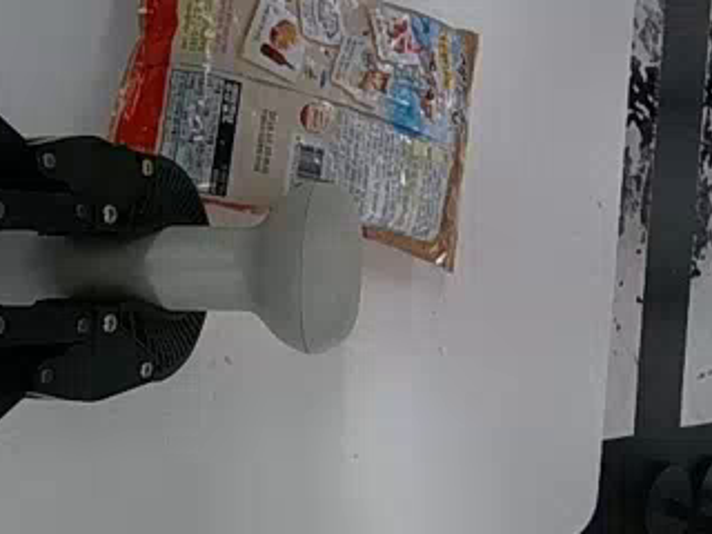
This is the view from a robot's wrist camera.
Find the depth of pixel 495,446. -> The depth is 40.4 centimeters.
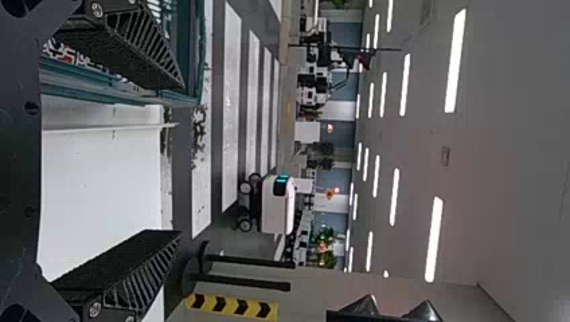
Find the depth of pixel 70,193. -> The depth is 41.9 centimeters.
